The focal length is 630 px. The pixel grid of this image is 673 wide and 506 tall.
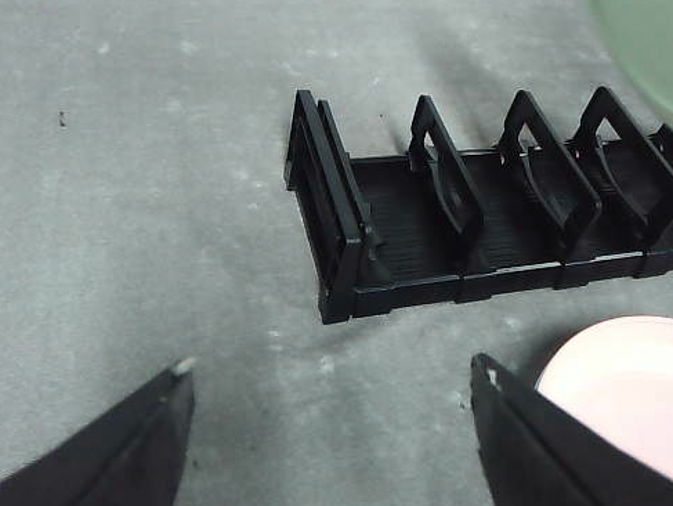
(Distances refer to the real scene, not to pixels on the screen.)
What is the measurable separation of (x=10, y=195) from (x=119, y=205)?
6.5 cm

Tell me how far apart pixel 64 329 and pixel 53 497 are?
28.7 centimetres

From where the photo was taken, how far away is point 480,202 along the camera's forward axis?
1.121ft

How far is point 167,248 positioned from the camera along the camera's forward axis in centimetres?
38.4

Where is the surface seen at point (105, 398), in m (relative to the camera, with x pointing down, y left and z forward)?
(0.074, 0.117, 0.324)

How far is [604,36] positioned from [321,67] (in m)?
0.246

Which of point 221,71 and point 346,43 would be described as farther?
point 346,43

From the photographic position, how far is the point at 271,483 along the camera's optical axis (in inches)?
12.29

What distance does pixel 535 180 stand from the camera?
436 mm

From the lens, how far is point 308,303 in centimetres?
37.6

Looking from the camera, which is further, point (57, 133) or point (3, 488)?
point (57, 133)

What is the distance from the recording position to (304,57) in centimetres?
51.9

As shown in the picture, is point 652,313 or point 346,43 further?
point 346,43

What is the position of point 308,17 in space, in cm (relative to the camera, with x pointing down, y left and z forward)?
(-21.1, 2.5, 55.4)

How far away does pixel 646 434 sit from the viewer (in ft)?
1.177

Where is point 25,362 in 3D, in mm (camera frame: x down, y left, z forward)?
(57, 161, 328)

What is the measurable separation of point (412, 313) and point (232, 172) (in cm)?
15.6

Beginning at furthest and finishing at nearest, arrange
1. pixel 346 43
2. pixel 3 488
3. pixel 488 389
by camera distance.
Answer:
pixel 346 43
pixel 488 389
pixel 3 488

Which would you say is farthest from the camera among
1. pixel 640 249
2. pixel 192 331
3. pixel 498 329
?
pixel 640 249

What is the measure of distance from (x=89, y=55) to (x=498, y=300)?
35.3 centimetres

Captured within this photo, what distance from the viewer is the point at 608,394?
0.366 meters

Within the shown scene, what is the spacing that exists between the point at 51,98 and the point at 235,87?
131 mm

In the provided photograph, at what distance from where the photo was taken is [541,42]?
0.588m
